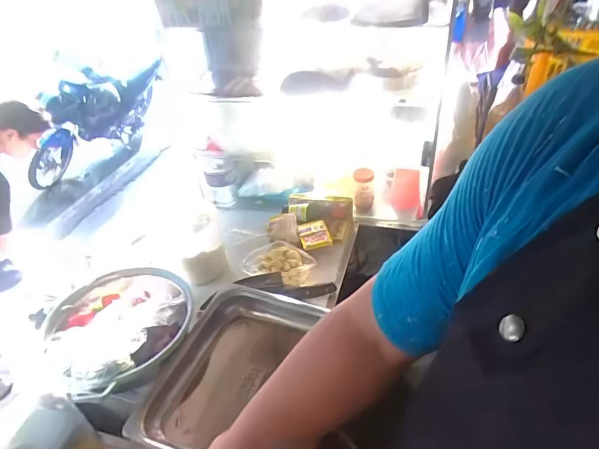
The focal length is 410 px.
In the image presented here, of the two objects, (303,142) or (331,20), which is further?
(303,142)

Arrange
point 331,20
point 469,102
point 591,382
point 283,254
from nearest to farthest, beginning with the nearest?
point 591,382
point 331,20
point 283,254
point 469,102

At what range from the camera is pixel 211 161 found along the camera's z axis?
108.9 cm

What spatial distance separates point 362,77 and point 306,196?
12.97 inches

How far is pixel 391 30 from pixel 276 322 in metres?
0.623

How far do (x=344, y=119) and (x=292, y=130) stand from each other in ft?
0.417

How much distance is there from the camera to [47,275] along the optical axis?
6.080 feet

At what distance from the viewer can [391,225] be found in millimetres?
1070

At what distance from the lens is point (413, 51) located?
916 millimetres

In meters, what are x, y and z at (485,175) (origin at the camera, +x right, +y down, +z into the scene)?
(0.127, -0.033, 0.276)

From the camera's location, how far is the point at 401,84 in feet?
2.945

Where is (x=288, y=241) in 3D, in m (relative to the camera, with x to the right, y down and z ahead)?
(-0.025, 0.042, 0.996)

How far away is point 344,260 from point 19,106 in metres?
1.354

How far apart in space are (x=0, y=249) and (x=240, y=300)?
1.456 m

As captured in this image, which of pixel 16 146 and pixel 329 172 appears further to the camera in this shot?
pixel 16 146

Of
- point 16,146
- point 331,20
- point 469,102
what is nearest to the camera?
point 331,20

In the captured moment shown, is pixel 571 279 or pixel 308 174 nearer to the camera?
pixel 571 279

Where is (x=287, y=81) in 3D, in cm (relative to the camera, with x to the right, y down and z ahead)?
(-2.7, -31.5, 91.1)

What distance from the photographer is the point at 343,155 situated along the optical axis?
43.18 inches

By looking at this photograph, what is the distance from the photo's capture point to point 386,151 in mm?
1112

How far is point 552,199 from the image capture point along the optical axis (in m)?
0.221

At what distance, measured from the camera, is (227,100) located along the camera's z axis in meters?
0.992

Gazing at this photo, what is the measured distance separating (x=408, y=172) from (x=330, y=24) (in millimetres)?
384
